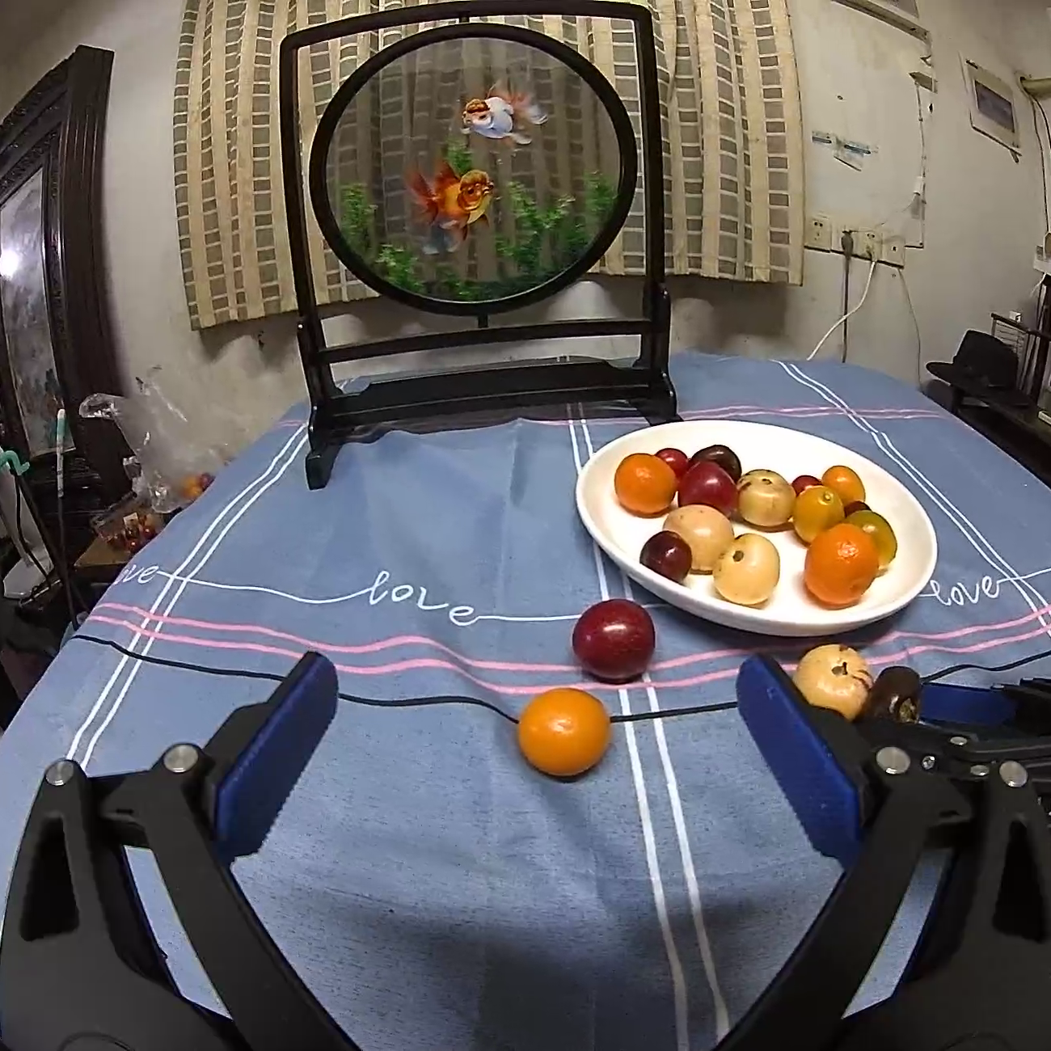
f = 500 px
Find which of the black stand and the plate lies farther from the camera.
the black stand
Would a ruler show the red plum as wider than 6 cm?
nope
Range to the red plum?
~21.9 cm
